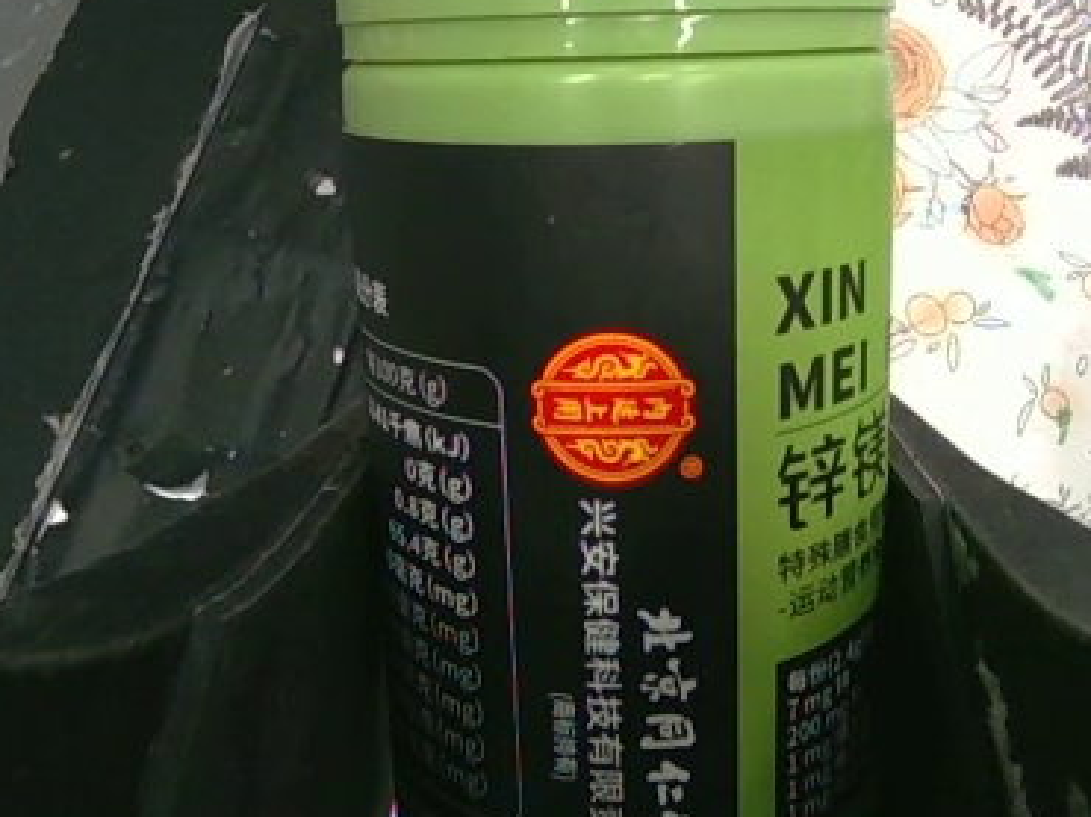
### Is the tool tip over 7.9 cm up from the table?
Yes.

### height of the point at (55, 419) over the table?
0.0 cm.

